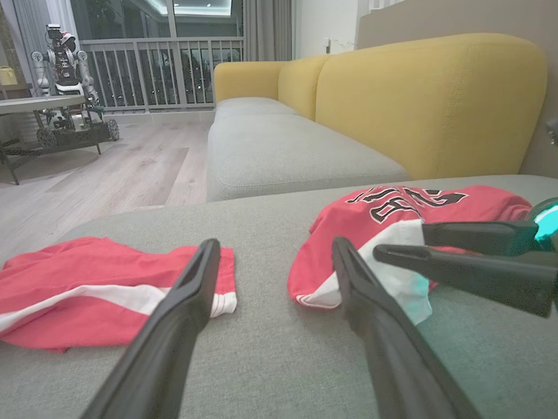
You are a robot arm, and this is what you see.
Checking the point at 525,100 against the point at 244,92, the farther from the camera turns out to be the point at 244,92.
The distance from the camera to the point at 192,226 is 431 millimetres.
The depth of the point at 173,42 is 3515 millimetres.
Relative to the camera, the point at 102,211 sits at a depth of 1353 millimetres.
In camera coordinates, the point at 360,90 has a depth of 1120 millimetres.
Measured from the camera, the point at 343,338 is 252 millimetres away.
